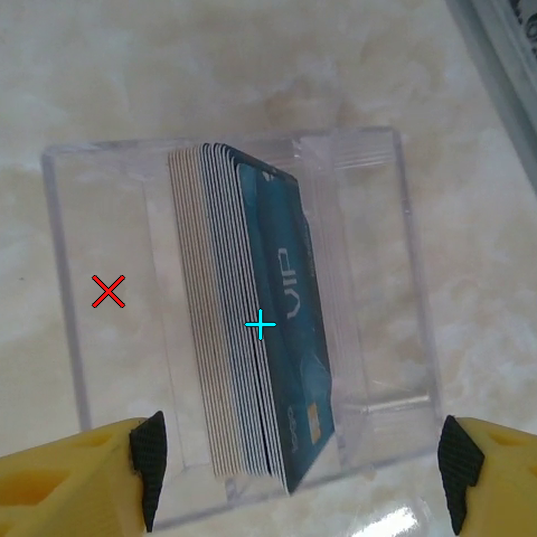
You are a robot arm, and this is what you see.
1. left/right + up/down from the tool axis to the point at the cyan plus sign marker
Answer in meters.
I'd say 0.010 metres to the left and 0.014 metres up.
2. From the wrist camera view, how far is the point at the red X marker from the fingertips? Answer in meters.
The gap is 0.113 metres.
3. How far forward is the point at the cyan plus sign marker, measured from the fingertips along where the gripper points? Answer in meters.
0.024 metres.
